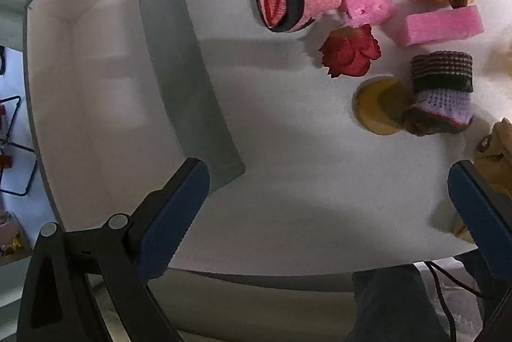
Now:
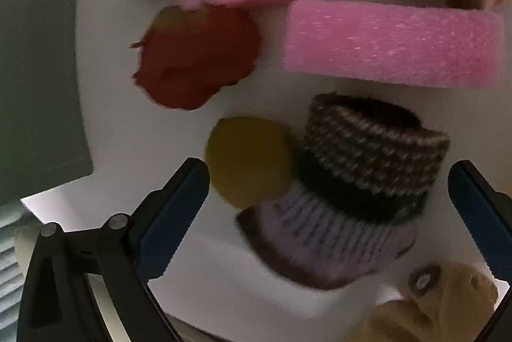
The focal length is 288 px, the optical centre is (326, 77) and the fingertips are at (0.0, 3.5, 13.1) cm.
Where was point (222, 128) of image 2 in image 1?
[366, 86]
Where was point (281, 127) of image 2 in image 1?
[395, 77]
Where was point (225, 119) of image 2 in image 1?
[364, 82]
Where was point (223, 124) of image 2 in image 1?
[363, 85]
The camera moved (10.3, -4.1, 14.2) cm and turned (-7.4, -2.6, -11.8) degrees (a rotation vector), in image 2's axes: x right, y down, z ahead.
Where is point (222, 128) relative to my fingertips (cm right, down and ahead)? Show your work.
Match in image 1: (366, 86)
Lens distortion: small
Corrected for the turn = (366, 86) rotated by (7.4, 2.6, 11.8) degrees = (381, 58)
Parallax in x = 381 - 222 = 159 px
Pixels from centre = 381 - 326 = 55 px
Depth = (focal length · move right - pixels from centre · move ahead) / parallax = (288 · 10.3 - 55 · 14.2) / 159 = (2966.4 - 781) / 159 = 2185.4 / 159 = 13.7 cm
Right of the camera ≈ -5.3 cm
Down from the camera ≈ 2.6 cm
From the fingertips = (right, down, depth) - fingertips = (-5.3, 2.6, 13.7) - (0.0, 3.5, 13.1) = (-5.3, -0.9, 0.6) cm
Would closing now pinch that exact spot? no
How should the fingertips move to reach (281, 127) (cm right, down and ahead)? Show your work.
Match in image 1: (395, 77)
Lens distortion: small
Corrected for the turn = (395, 77) rotated by (7.4, 2.6, 11.8) degrees = (412, 55)
Parallax in x = 412 - 281 = 131 px
Pixels from centre = 412 - 326 = 86 px
Depth = (focal length · move right - pixels from centre · move ahead) / parallax = (288 · 10.3 - 86 · 14.2) / 131 = (2966.4 - 1221.2) / 131 = 1745.2 / 131 = 13.3 cm
Right of the camera = (x - centre x) · depth / focal length = (281 - 326) · 13.3 / 288 = -2.1 cm
Down from the camera = (y - centre y) · depth / focal length = (127 - 77) · 13.3 / 288 = 2.3 cm
From the fingertips = (right, down, depth) - fingertips = (-2.1, 2.3, 13.3) - (0.0, 3.5, 13.1) = (-2.1, -1.2, 0.2) cm
Would closing now pinch that exact spot? maybe
